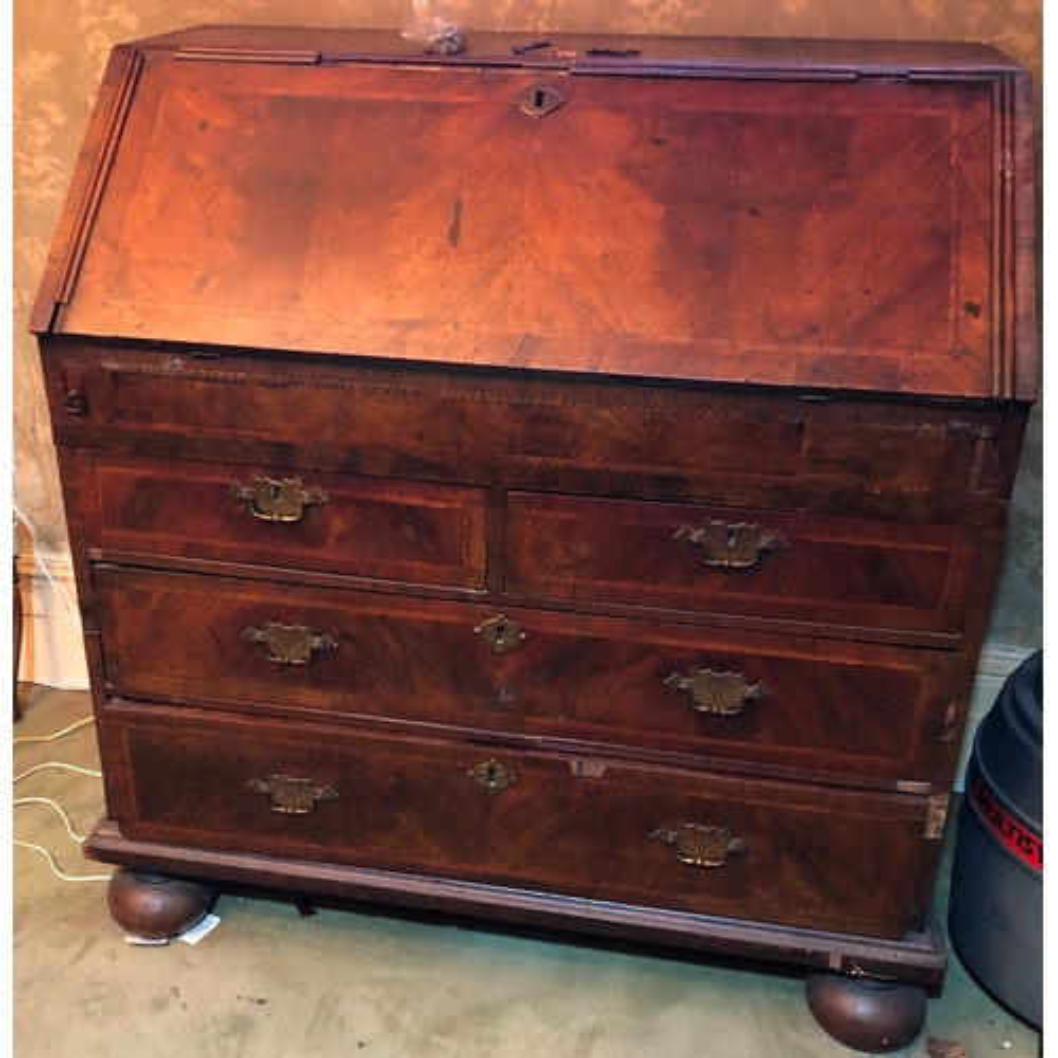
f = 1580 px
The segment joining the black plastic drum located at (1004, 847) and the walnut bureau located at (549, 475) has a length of 63cm.
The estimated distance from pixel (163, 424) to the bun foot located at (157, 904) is 56cm.
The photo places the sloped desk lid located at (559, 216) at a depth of 153cm.
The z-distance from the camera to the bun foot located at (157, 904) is 177cm.
